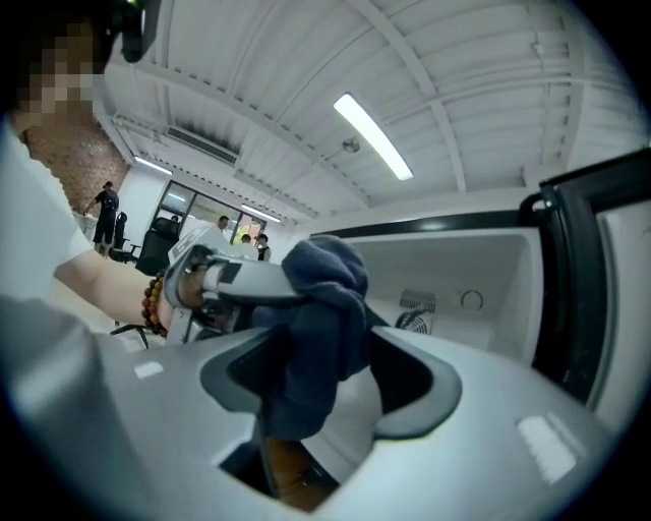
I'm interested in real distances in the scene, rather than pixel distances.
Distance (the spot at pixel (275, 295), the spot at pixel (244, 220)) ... 5.32 metres
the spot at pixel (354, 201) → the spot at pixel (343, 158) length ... 1.18 metres
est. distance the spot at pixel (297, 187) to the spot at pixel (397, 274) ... 3.35 metres
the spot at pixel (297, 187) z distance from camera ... 3.25 metres
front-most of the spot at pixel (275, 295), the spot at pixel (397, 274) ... the spot at pixel (275, 295)
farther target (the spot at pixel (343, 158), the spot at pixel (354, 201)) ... the spot at pixel (354, 201)
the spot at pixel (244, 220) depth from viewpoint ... 4.59 metres
